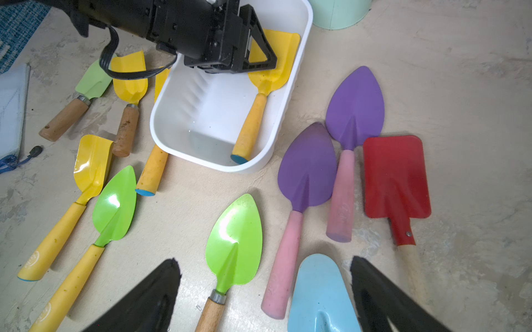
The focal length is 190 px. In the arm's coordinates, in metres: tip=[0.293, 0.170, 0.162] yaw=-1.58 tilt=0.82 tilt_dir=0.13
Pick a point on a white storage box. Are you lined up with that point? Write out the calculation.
White storage box: at (207, 115)
Spot straight below the gripper: (279, 252)
Error right in the picture ~ -0.113 m
Error up in the picture ~ 0.188 m
Picture right, in the arm's axes = (cos(yaw), sin(yaw)) = (cos(-1.58), sin(-1.58)) = (-0.009, -1.000)
Picture up, in the arm's axes = (-sin(yaw), cos(yaw)) = (1.000, -0.009)
Move = error right * picture right + error up * picture up = -0.113 * (-0.009, -1.000) + 0.188 * (1.000, -0.009) = (0.189, 0.111) m
Goal = tip + move = (0.293, 0.170) + (0.189, 0.111) = (0.482, 0.281) m
Length of the move = sqrt(0.189**2 + 0.111**2) = 0.219 m
Lined up (within 0.02 m)? 0.219 >= 0.02, so no
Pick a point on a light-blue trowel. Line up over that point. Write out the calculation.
Light-blue trowel: at (319, 293)
Spot straight below the gripper: (279, 252)
Error right in the picture ~ 0.042 m
Error up in the picture ~ -0.041 m
Picture right, in the arm's axes = (cos(yaw), sin(yaw)) = (cos(-1.58), sin(-1.58)) = (-0.009, -1.000)
Picture up, in the arm's axes = (-sin(yaw), cos(yaw)) = (1.000, -0.009)
Move = error right * picture right + error up * picture up = 0.042 * (-0.009, -1.000) + (-0.041) * (1.000, -0.009) = (-0.041, -0.042) m
Goal = tip + move = (0.293, 0.170) + (-0.041, -0.042) = (0.252, 0.128) m
Length of the move = sqrt((-0.041)**2 + (-0.042)**2) = 0.059 m
Lined up before moving (within 0.02 m)? 0.059 >= 0.02, so no
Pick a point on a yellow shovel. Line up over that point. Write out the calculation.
Yellow shovel: at (250, 126)
Spot straight below the gripper: (279, 252)
Error right in the picture ~ -0.037 m
Error up in the picture ~ 0.153 m
Picture right, in the arm's axes = (cos(yaw), sin(yaw)) = (cos(-1.58), sin(-1.58)) = (-0.009, -1.000)
Picture up, in the arm's axes = (-sin(yaw), cos(yaw)) = (1.000, -0.009)
Move = error right * picture right + error up * picture up = -0.037 * (-0.009, -1.000) + 0.153 * (1.000, -0.009) = (0.153, 0.036) m
Goal = tip + move = (0.293, 0.170) + (0.153, 0.036) = (0.446, 0.206) m
Length of the move = sqrt(0.153**2 + 0.036**2) = 0.157 m
Lined up before moving (within 0.02 m)? 0.157 >= 0.02, so no
